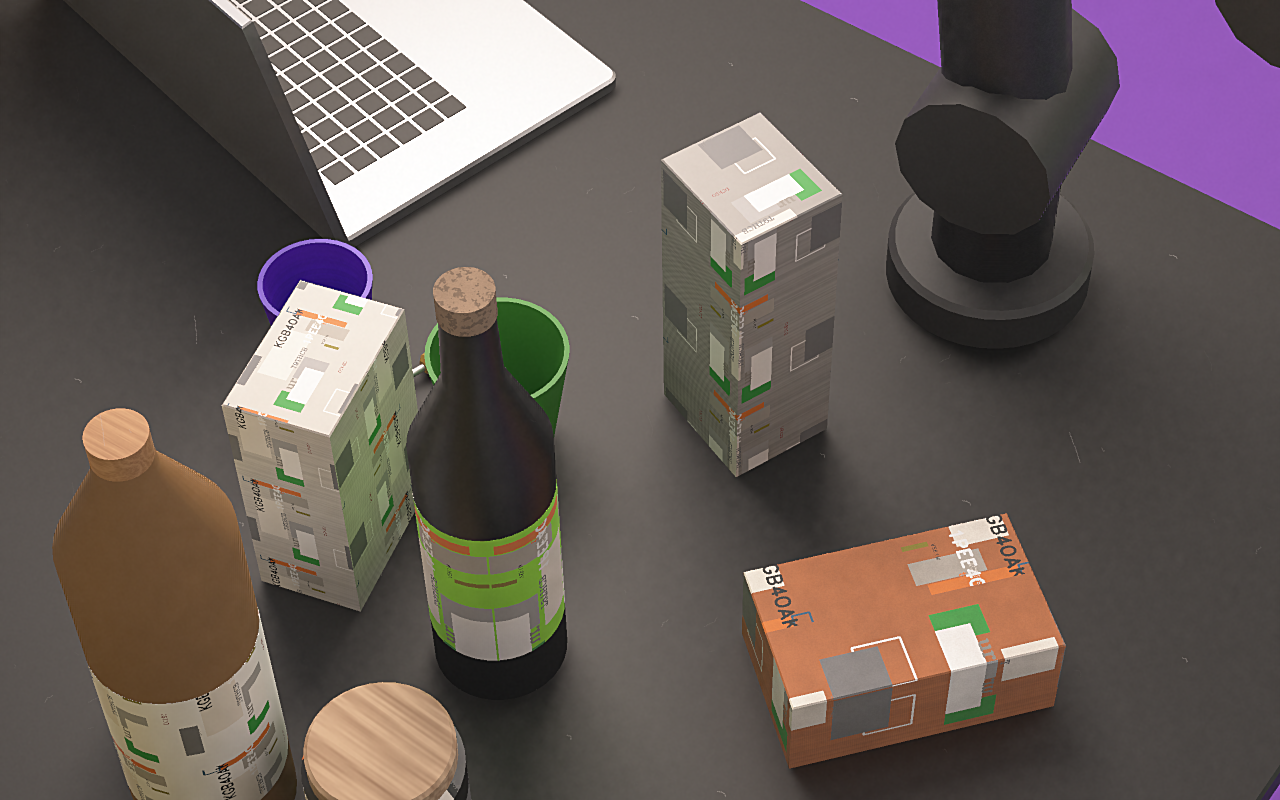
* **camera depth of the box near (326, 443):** 4.3ft.
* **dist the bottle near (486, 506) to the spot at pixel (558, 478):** 0.8ft.
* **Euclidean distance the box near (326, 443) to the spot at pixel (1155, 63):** 6.2ft.
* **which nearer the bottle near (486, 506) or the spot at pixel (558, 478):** The bottle near (486, 506).
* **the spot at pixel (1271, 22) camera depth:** 4.0ft.
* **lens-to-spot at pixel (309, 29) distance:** 5.7ft.
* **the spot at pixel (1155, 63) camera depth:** 9.8ft.
